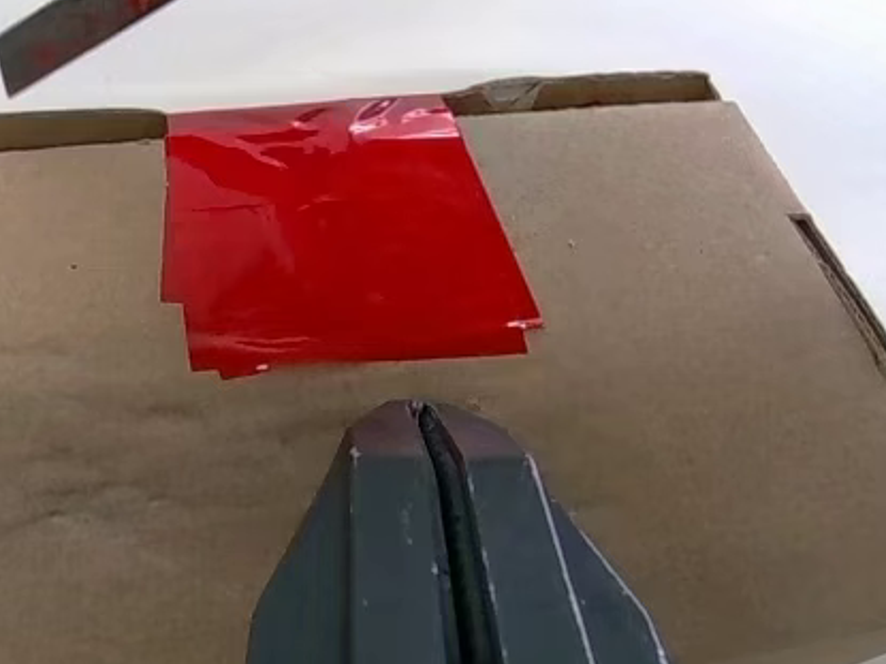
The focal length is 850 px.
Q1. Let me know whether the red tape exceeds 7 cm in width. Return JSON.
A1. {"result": false}

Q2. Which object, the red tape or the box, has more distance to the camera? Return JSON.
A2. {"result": "red tape"}

